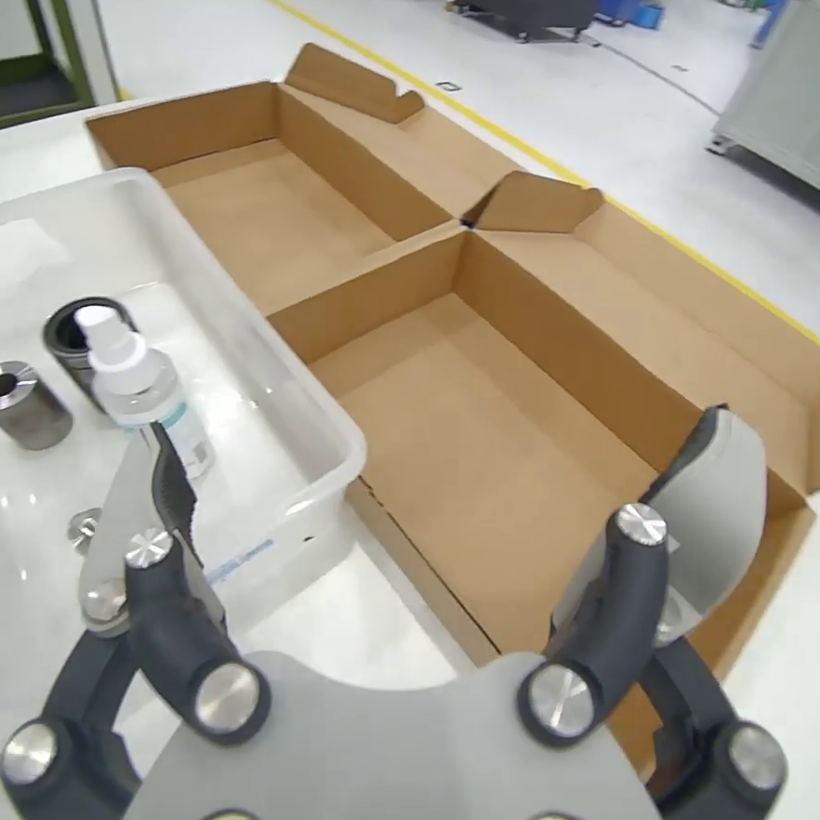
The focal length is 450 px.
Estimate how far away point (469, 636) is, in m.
0.250
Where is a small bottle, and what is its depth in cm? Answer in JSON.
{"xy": [138, 386], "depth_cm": 20.3}
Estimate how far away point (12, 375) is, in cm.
27.2
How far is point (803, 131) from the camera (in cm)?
221.1
